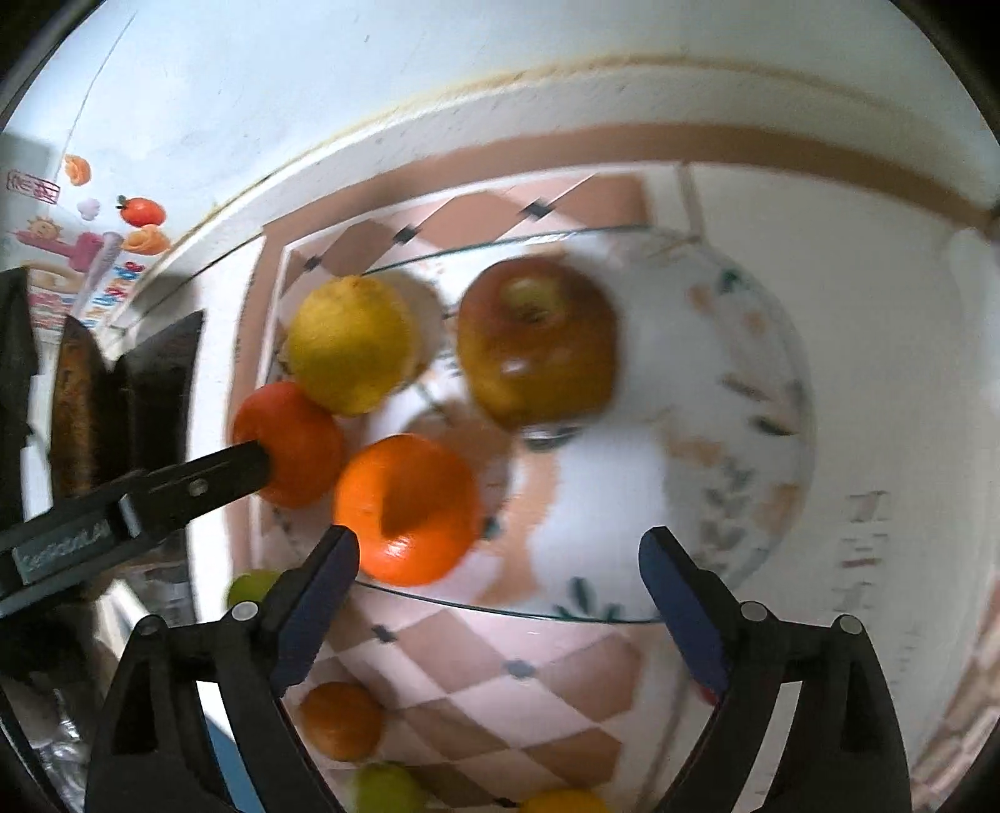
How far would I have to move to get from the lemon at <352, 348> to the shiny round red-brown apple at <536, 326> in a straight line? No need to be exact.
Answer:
Approximately 8 cm
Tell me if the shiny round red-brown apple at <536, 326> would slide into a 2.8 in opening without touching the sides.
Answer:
Yep
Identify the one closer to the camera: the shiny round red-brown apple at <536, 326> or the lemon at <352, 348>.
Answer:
The shiny round red-brown apple
